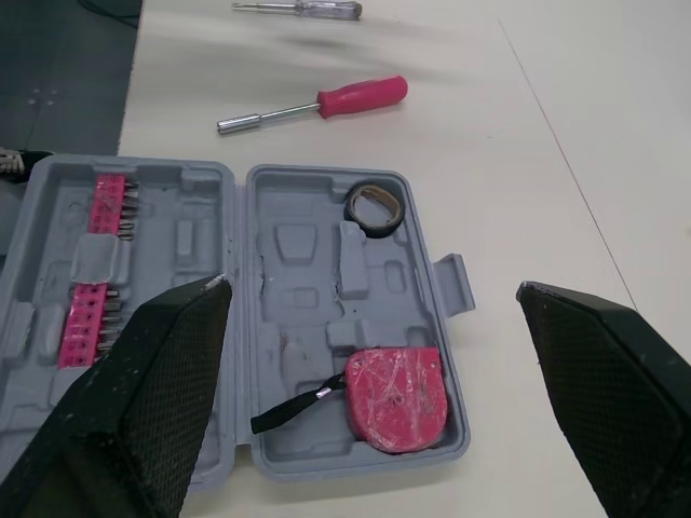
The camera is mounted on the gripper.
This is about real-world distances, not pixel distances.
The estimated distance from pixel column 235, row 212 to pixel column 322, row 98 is 14.1 centimeters.
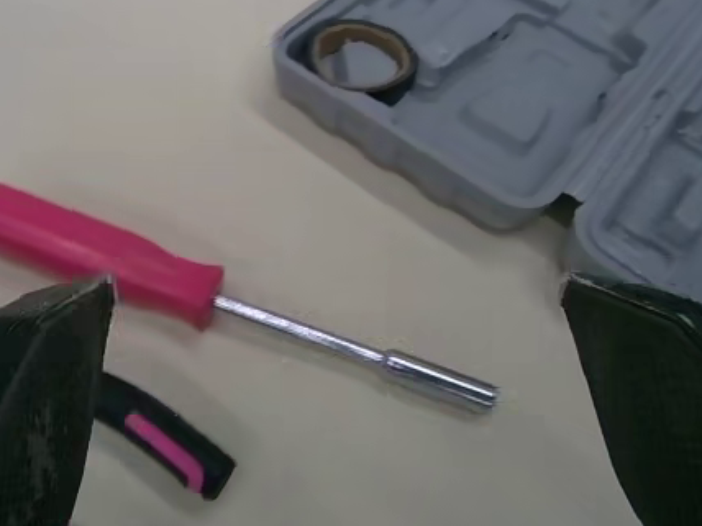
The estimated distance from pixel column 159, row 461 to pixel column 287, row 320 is 5.7 centimeters.
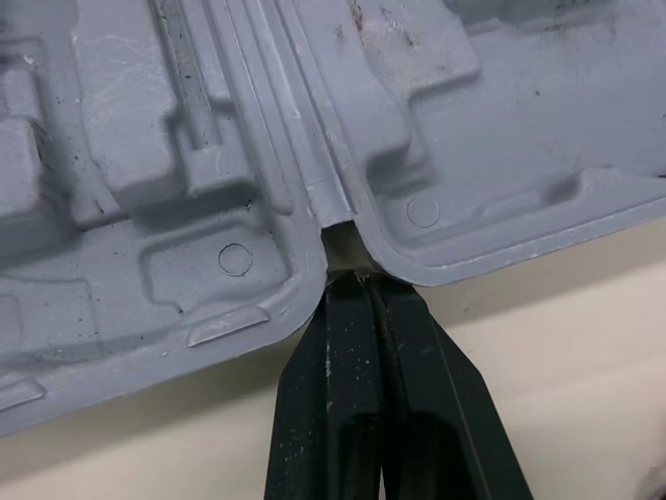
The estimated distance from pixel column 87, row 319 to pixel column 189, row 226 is 3.4 centimeters.
